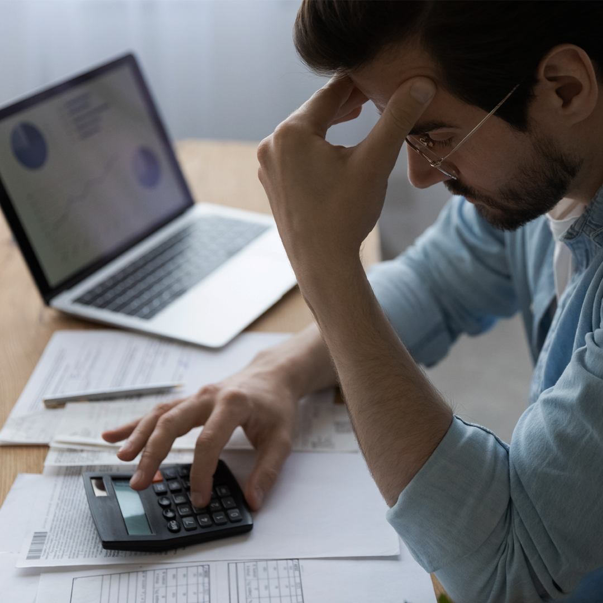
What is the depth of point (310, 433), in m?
0.84
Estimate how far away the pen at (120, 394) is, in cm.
88.1
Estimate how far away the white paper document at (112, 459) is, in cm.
78.5
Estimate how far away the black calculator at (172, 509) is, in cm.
69.2
